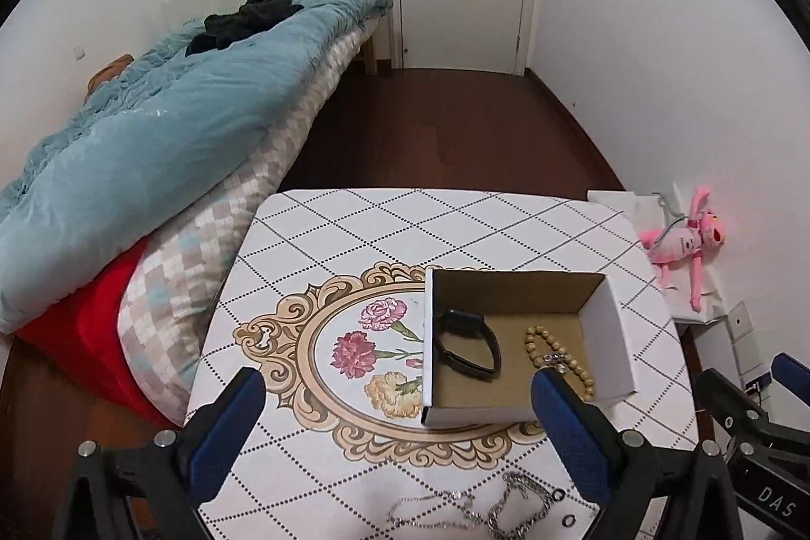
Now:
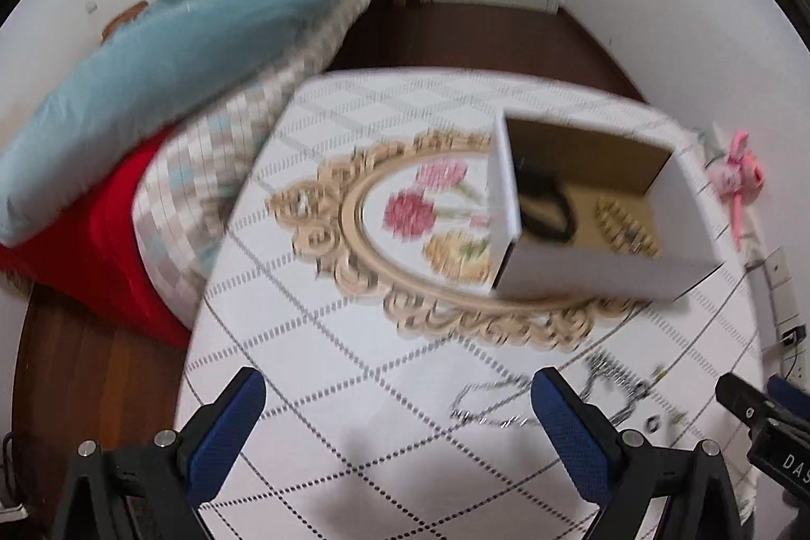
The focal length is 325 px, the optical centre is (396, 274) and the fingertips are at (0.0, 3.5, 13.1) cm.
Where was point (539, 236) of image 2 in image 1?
[465, 376]
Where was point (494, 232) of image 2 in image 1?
[425, 375]
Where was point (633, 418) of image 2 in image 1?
[549, 518]
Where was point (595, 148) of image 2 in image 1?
[525, 284]
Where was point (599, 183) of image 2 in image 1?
[531, 311]
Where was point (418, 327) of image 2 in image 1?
[361, 453]
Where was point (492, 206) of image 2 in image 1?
[424, 350]
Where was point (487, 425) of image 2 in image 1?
[417, 527]
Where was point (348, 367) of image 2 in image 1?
[306, 481]
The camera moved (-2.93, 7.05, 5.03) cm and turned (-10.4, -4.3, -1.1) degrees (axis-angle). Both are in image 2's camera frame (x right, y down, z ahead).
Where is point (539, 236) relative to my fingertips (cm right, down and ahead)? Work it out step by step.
Match in image 1: (465, 376)
Lens distortion: too large to triangulate
Depth ≈ 24.5 cm
Right of the camera ≈ 11.7 cm
Down from the camera ≈ -3.1 cm
From the fingertips = (right, down, depth) - fingertips = (11.7, -3.1, 24.5) - (0.0, 3.5, 13.1) = (11.7, -6.6, 11.4) cm
Between the fingers? no
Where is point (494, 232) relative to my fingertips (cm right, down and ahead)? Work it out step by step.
Match in image 1: (425, 375)
Lens distortion: too large to triangulate
Depth ≈ 23.1 cm
Right of the camera ≈ 7.3 cm
Down from the camera ≈ -3.1 cm
From the fingertips = (right, down, depth) - fingertips = (7.3, -3.1, 23.1) - (0.0, 3.5, 13.1) = (7.3, -6.6, 10.0) cm
Between the fingers? no
